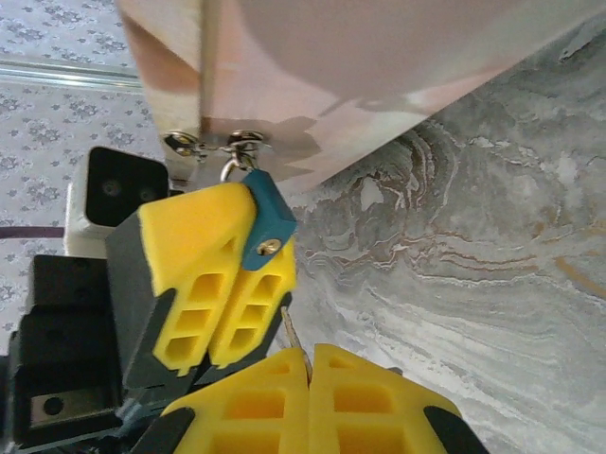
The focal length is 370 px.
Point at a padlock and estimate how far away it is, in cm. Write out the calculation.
Location: (263, 219)
Endpoints: (268, 262), (269, 174)
Size in the image = √((269 - 268)² + (262 - 174)²) = 88 px
Actual size ≈ 2.9 cm
Depth = focal length × actual size / size in the image = 370 × 2.9 / 88 = 12.2 cm
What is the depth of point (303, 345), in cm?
30.5
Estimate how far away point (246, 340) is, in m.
0.143
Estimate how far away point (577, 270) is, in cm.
10.7
